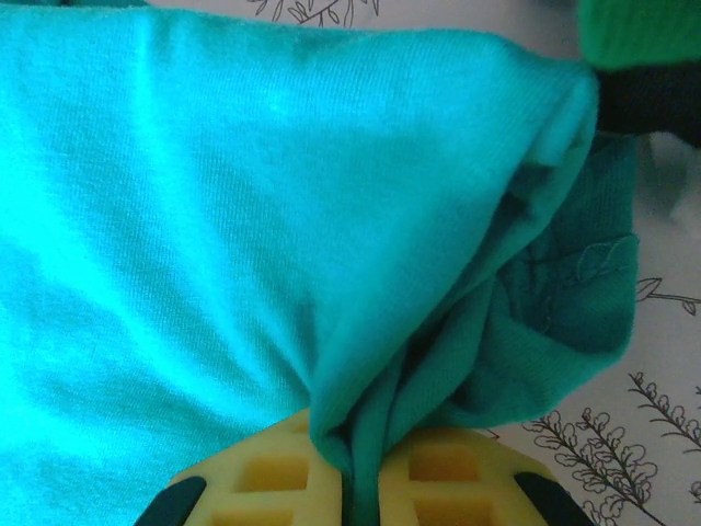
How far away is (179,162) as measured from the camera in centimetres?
9.8

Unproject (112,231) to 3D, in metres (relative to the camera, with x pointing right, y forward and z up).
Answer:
(-0.061, 0.107, 0.008)

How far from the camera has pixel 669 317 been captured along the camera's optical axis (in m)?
0.08

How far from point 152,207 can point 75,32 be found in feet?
0.15

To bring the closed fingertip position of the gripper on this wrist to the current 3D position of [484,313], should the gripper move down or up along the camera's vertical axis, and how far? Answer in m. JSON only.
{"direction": "up", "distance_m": 0.026}

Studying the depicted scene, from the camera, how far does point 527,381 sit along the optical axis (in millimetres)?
83

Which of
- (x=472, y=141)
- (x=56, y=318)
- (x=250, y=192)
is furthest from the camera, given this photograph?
(x=56, y=318)

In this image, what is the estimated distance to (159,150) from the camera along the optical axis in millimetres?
99

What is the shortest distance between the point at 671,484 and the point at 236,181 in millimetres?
105

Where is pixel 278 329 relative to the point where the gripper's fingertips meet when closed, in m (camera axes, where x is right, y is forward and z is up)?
(-0.018, 0.004, 0.020)

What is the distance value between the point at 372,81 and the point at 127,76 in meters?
0.06

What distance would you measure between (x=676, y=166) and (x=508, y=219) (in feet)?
0.10

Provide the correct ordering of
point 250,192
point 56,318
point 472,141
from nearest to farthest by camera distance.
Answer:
point 472,141 < point 250,192 < point 56,318

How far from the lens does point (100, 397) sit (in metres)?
0.12

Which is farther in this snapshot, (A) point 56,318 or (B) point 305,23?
(A) point 56,318

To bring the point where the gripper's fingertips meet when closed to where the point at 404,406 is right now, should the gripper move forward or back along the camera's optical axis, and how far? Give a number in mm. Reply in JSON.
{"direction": "back", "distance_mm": 19}

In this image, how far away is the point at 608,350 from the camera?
0.261 feet

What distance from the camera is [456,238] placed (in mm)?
71

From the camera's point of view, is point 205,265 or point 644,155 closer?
point 644,155

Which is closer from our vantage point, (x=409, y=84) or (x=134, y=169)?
(x=409, y=84)

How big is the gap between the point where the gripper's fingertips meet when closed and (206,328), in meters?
0.04

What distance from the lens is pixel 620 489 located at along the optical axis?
0.269ft

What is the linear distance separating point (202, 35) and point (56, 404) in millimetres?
109

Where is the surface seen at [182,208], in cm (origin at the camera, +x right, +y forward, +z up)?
(-4.0, 10.0, 1.3)

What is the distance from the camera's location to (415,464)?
7.0 centimetres

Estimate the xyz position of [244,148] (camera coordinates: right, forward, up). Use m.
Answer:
(-0.024, 0.092, 0.025)

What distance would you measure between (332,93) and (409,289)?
4.1 cm
